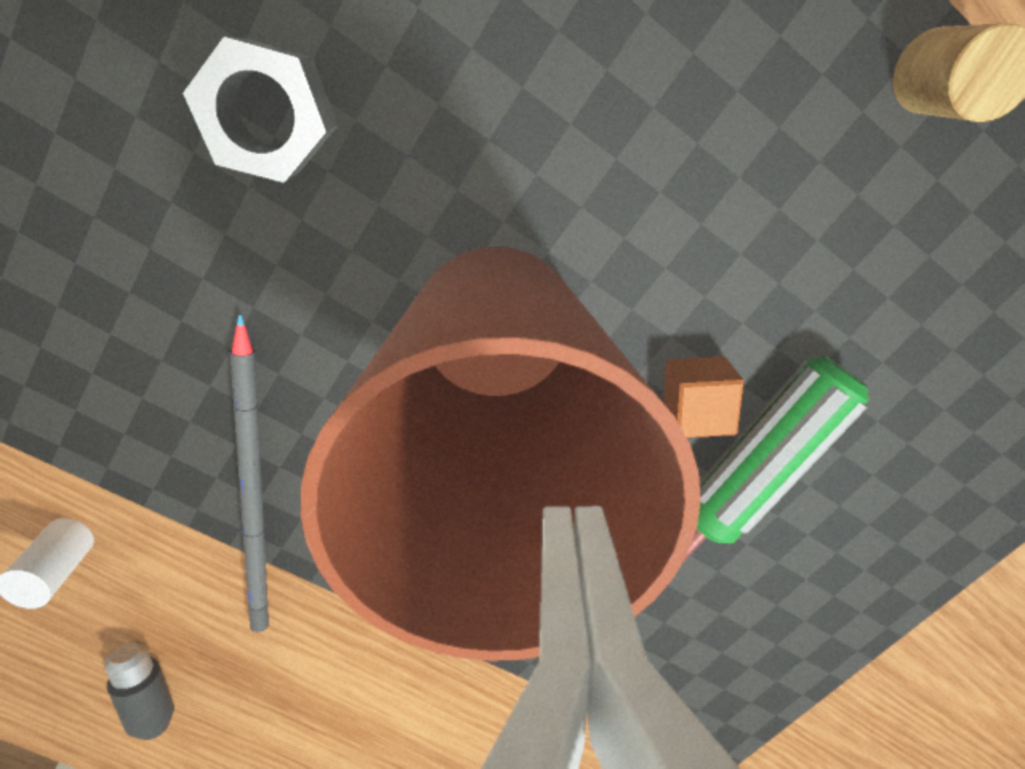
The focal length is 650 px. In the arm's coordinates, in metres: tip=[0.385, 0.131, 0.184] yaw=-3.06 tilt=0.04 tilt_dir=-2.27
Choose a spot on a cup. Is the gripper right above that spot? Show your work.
Cup: at (490, 462)
Going straight down, the gripper lands at: (531, 314)
Error right in the picture ≈ -0.015 m
Error up in the picture ≈ -0.034 m
Picture right, in the arm's axes = (cos(yaw), sin(yaw)) = (cos(-3.06), sin(-3.06)) = (-0.997, -0.082)
Picture up, in the arm's axes = (-sin(yaw), cos(yaw)) = (0.082, -0.997)
Move = error right * picture right + error up * picture up = -0.015 * (-0.997, -0.082) + (-0.034) * (0.082, -0.997) = (0.012, 0.035) m
New position = tip + move = (0.385, 0.131) + (0.012, 0.035) = (0.397, 0.166) m
Length of the move = sqrt(0.012^2 + 0.035^2) = 0.037 m
Lined up (within 0.02 m)? 0.037 >= 0.02, so no
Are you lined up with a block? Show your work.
Block: at (703, 394)
Going straight down, the gripper lands at: (531, 314)
Error right in the picture ≈ 0.055 m
Error up in the picture ≈ -0.023 m
Picture right, in the arm's axes = (cos(yaw), sin(yaw)) = (cos(-3.06), sin(-3.06)) = (-0.997, -0.082)
Picture up, in the arm's axes = (-sin(yaw), cos(yaw)) = (0.082, -0.997)
Move = error right * picture right + error up * picture up = 0.055 * (-0.997, -0.082) + (-0.023) * (0.082, -0.997) = (-0.057, 0.018) m
New position = tip + move = (0.385, 0.131) + (-0.057, 0.018) = (0.328, 0.149) m
Length of the move = sqrt((-0.057)^2 + 0.018^2) = 0.060 m
Lined up (within 0.02 m)? 0.060 >= 0.02, so no
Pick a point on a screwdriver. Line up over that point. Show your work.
Screwdriver: at (777, 449)
Going straight down, the gripper lands at: (531, 314)
Error right in the picture ≈ 0.083 m
Error up in the picture ≈ -0.044 m
Picture right, in the arm's axes = (cos(yaw), sin(yaw)) = (cos(-3.06), sin(-3.06)) = (-0.997, -0.082)
Picture up, in the arm's axes = (-sin(yaw), cos(yaw)) = (0.082, -0.997)
Move = error right * picture right + error up * picture up = 0.083 * (-0.997, -0.082) + (-0.044) * (0.082, -0.997) = (-0.086, 0.037) m
New position = tip + move = (0.385, 0.131) + (-0.086, 0.037) = (0.299, 0.168) m
Length of the move = sqrt((-0.086)^2 + 0.037^2) = 0.094 m
Lined up to begin with (within 0.02 m)? 0.094 >= 0.02, so no
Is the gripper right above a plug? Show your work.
Plug: at (138, 691)
Going straight down, the gripper lands at: (531, 314)
Error right in the picture ≈ -0.164 m
Error up in the picture ≈ -0.157 m
Picture right, in the arm's axes = (cos(yaw), sin(yaw)) = (cos(-3.06), sin(-3.06)) = (-0.997, -0.082)
Picture up, in the arm's axes = (-sin(yaw), cos(yaw)) = (0.082, -0.997)
Move = error right * picture right + error up * picture up = -0.164 * (-0.997, -0.082) + (-0.157) * (0.082, -0.997) = (0.151, 0.170) m
New position = tip + move = (0.385, 0.131) + (0.151, 0.170) = (0.536, 0.301) m
Length of the move = sqrt(0.151^2 + 0.170^2) = 0.227 m
Lined up (within 0.02 m)? 0.227 >= 0.02, so no
